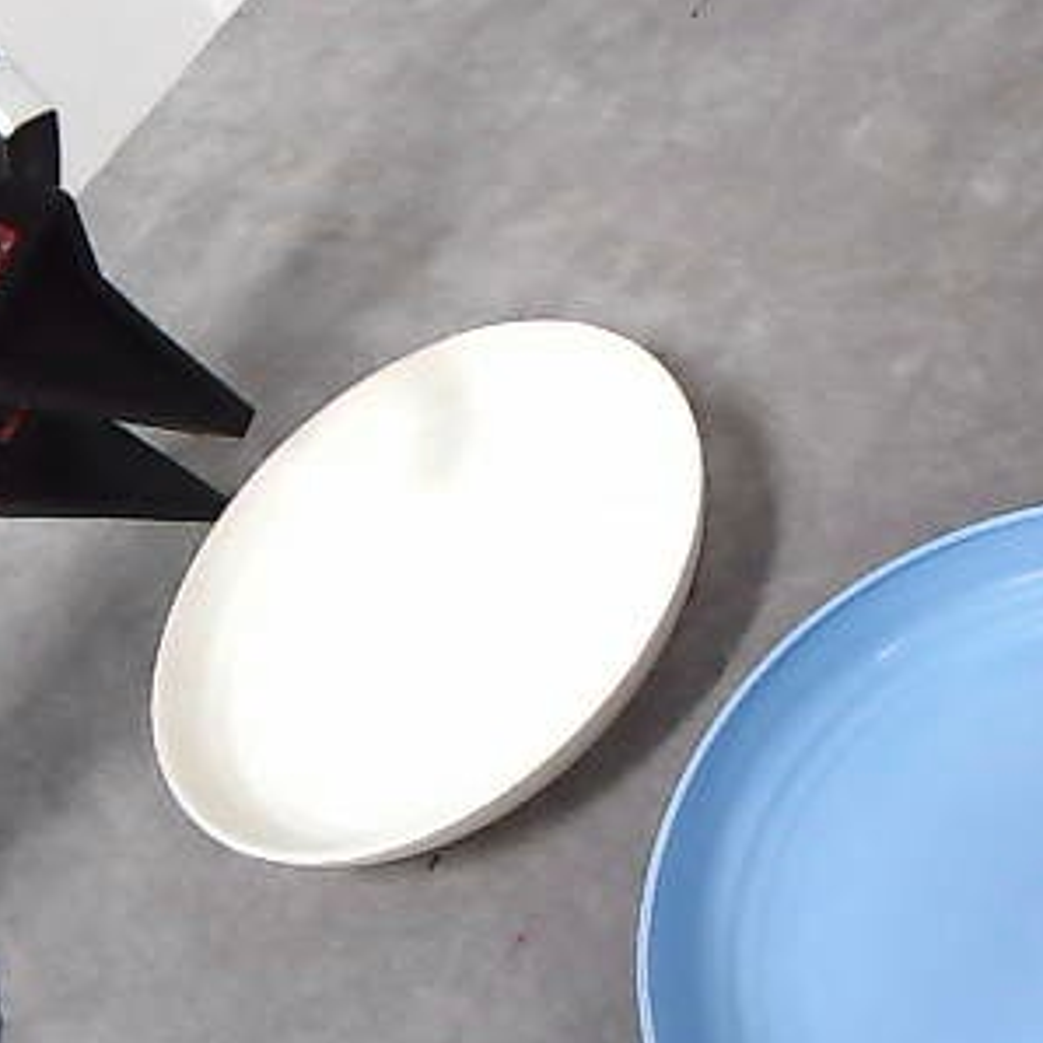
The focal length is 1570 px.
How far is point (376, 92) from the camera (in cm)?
72.2
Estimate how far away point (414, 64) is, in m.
0.718
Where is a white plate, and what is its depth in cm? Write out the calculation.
Location: (432, 596)
Edges: (203, 826), (661, 369)
Apparent size = √((661 − 203)² + (826 − 369)²) = 647 px
Physical size ≈ 19.3 cm
Distance = focal length × physical size / apparent size = 1570 × 19.3 / 647 = 46.8 cm
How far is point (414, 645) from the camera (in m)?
0.496
